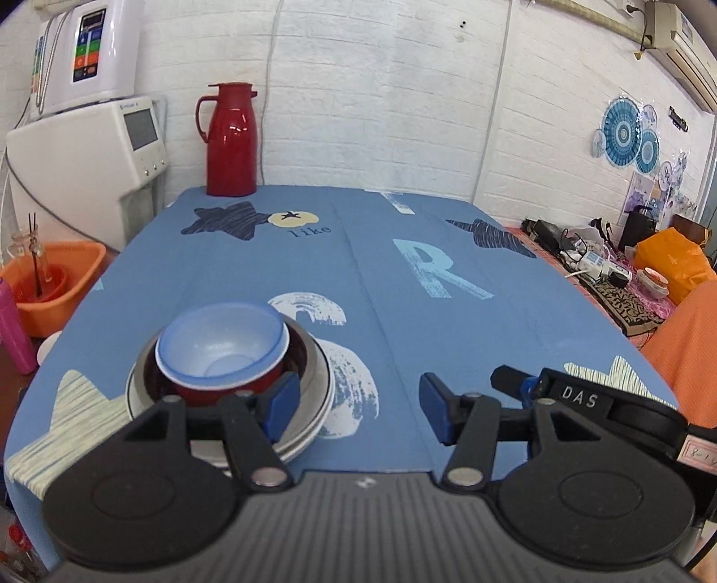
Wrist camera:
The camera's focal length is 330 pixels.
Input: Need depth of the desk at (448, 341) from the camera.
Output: About 0.407 meters
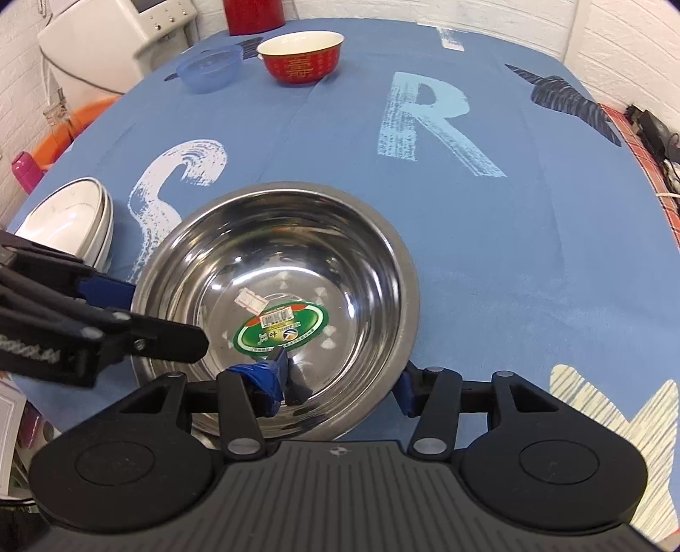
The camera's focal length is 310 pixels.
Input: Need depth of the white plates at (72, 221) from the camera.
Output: About 0.232 meters
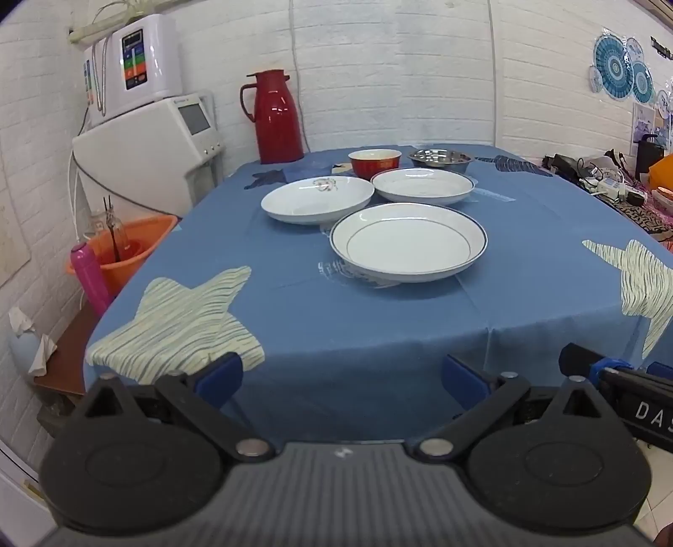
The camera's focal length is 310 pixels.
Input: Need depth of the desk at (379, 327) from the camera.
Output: About 0.271 meters
